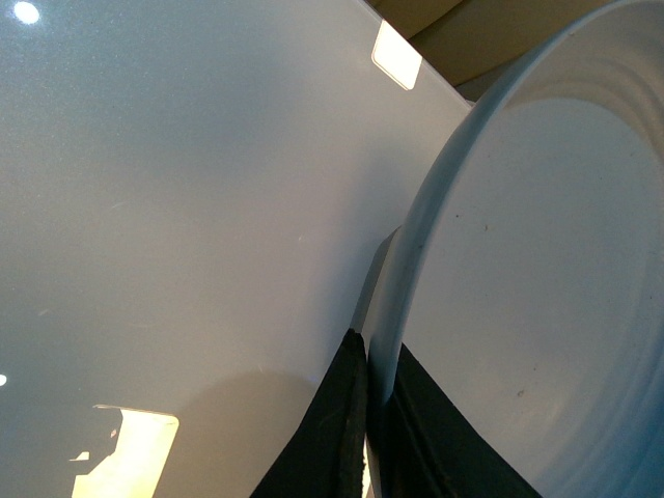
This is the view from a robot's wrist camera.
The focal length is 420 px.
(1) what depth is the plate located at (x=540, y=259) at
Solution: 5.6 inches
(2) Please report the distance between the lens and point (x=357, y=142).
Solution: 18.4 inches
(3) In terms of depth, which comes first from the camera: point (x=382, y=298) or point (x=494, y=146)?
Solution: point (x=382, y=298)
(4) Could you estimate how far point (x=271, y=375) is from the camera?
Solution: 15.8 inches
